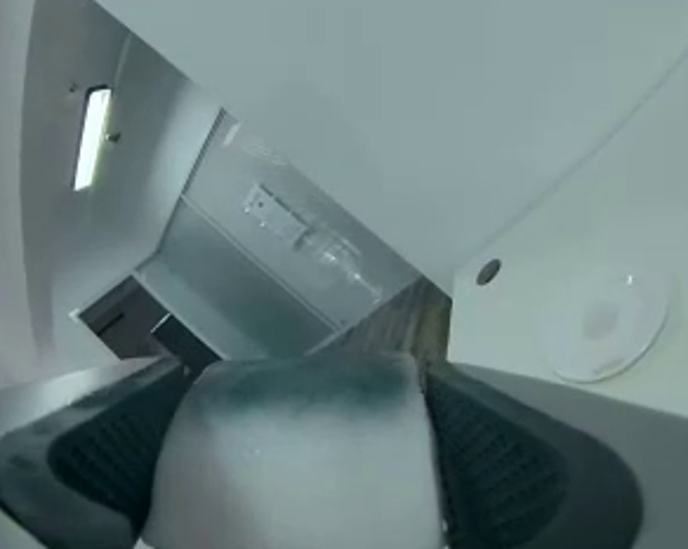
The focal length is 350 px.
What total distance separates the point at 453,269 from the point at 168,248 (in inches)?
177.37

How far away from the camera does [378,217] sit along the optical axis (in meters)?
0.80

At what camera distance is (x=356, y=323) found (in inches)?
165.39

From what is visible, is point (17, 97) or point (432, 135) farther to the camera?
point (17, 97)

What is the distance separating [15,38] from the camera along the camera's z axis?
29.90 inches

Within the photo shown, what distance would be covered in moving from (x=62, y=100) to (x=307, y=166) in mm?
1236

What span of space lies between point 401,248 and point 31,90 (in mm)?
1449

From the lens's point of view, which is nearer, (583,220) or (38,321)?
(583,220)

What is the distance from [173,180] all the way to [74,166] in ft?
3.72

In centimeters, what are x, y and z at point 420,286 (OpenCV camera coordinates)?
(71.0, 11.9, 334.2)

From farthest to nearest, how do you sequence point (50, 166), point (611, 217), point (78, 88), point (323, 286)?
point (323, 286) > point (78, 88) > point (50, 166) > point (611, 217)

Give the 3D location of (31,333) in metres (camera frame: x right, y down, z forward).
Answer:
(-2.664, 0.657, 2.477)

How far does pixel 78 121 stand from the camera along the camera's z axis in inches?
98.31

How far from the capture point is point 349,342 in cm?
392.7

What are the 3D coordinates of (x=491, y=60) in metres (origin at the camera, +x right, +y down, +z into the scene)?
(0.275, -0.367, 0.539)

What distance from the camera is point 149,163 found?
3400 millimetres

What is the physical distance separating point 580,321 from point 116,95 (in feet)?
11.80

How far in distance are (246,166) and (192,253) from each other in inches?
64.72

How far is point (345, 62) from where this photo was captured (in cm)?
61.3

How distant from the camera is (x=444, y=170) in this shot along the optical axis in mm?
690

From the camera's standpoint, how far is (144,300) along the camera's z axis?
440.9cm

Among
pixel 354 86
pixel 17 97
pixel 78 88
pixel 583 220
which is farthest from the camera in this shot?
pixel 78 88

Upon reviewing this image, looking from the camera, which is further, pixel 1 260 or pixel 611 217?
pixel 1 260
